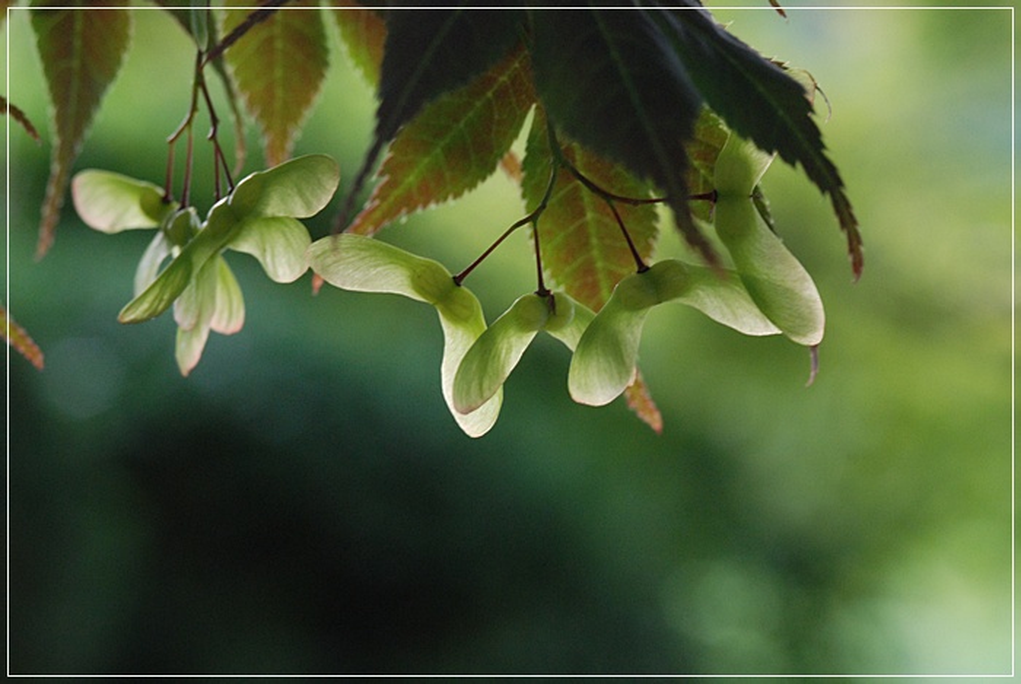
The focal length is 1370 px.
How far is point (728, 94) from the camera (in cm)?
19.2
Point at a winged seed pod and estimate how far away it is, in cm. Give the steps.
Position in the image: (632, 311)
Edge pixels: (568, 374), (737, 277)
Apparent size = sqrt((737 - 568)^2 + (374 - 277)^2) = 195 px
Actual size: about 3.2 cm
Depth = focal length * actual size / apparent size = 1370 * 3.2 / 195 = 22.5 cm
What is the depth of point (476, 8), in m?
0.196
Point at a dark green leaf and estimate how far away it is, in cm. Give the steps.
Position in the image: (431, 66)
Edge pixels: (337, 226), (480, 10)
Apparent size = sqrt((480 - 337)^2 + (226 - 10)^2) = 259 px
Actual size: about 3.5 cm
Depth = focal length * actual size / apparent size = 1370 * 3.5 / 259 = 18.5 cm
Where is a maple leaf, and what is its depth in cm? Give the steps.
Position in the image: (451, 145)
Edge pixels: (352, 232), (530, 72)
Apparent size = sqrt((530 - 352)^2 + (232 - 72)^2) = 239 px
Actual size: about 4.1 cm
Depth = focal length * actual size / apparent size = 1370 * 4.1 / 239 = 23.5 cm
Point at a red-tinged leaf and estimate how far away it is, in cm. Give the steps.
Position in the image: (585, 219)
Edge pixels: (540, 111), (613, 288)
Apparent size = sqrt((613 - 540)^2 + (288 - 111)^2) = 191 px
Actual size: about 3.3 cm
Depth = focal length * actual size / apparent size = 1370 * 3.3 / 191 = 23.7 cm
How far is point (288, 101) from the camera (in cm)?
28.9
